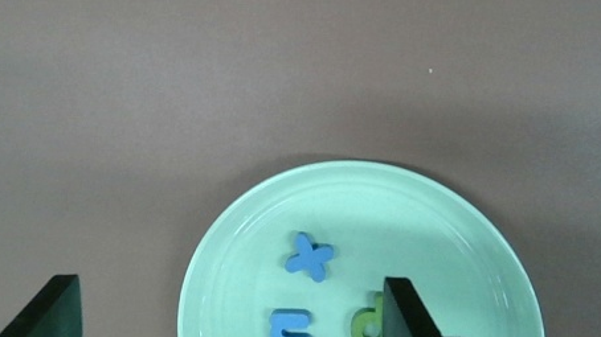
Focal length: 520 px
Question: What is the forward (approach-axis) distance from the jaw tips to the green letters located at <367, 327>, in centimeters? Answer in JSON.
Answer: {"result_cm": 13.1}

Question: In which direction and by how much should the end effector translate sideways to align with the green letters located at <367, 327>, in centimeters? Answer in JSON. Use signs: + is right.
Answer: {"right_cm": 7.1}

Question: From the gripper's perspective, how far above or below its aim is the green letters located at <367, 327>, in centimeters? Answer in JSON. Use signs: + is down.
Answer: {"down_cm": 7.7}

